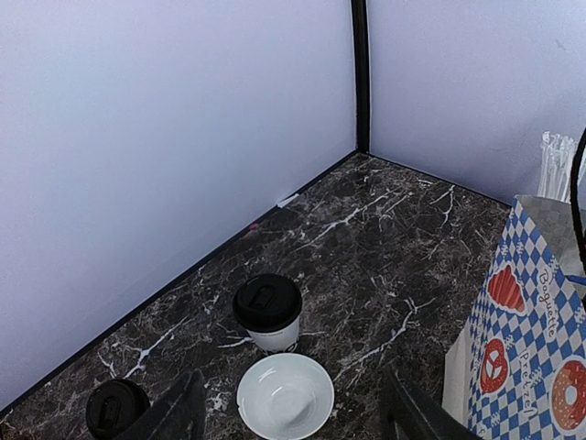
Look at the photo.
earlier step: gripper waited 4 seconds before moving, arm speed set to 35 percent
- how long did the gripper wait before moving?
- it waited 4 seconds.
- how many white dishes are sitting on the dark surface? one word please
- one
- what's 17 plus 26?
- 17 plus 26 is 43.
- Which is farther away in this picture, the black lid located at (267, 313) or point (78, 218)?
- point (78, 218)
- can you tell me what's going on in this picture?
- a dark marble-patterned surface with pale walls behind it holds a white dish, cups with black lids and a blue and white checkered bag with bakery pictures on it.
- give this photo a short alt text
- lidded cups, a white dish and a checkered bakery bag on a dark marbled surface.
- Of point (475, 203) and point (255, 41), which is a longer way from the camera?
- point (475, 203)
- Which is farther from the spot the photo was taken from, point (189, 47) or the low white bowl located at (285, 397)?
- point (189, 47)
